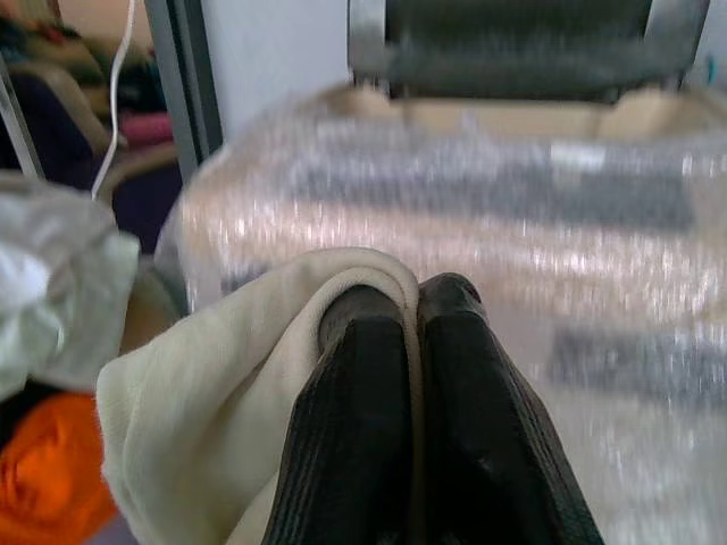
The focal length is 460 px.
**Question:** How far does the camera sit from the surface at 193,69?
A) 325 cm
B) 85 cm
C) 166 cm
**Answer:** B

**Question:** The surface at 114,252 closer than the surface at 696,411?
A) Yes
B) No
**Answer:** B

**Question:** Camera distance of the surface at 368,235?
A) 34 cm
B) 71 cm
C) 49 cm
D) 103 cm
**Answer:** A

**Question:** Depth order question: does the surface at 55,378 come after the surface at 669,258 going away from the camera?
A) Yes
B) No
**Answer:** A

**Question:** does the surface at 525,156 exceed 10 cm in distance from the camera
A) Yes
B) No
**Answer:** A

